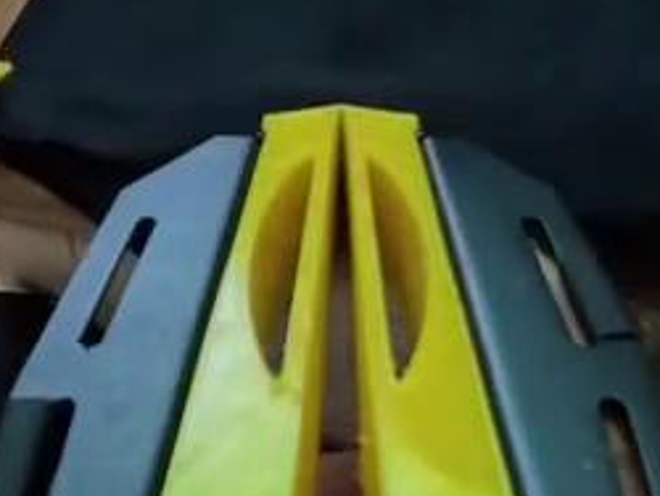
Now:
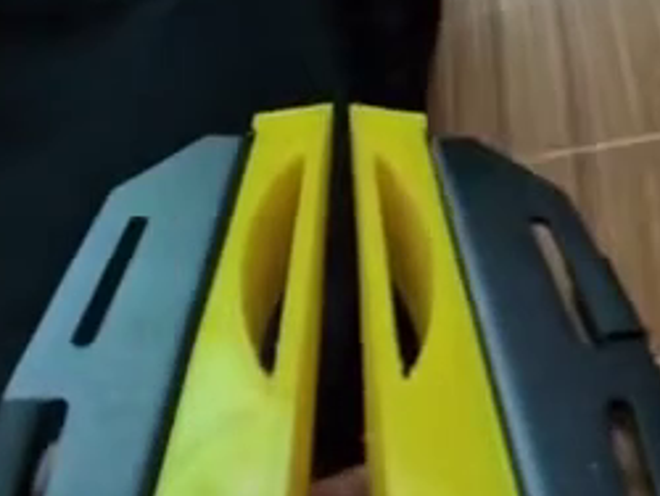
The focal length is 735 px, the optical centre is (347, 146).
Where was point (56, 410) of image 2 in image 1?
on the gripper
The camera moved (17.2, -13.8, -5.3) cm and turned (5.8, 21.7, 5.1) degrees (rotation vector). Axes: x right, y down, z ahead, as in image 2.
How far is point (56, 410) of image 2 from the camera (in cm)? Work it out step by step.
Match in image 1: it moves with the camera, so can't triangulate
Depth by eye ≈ 7.3 cm
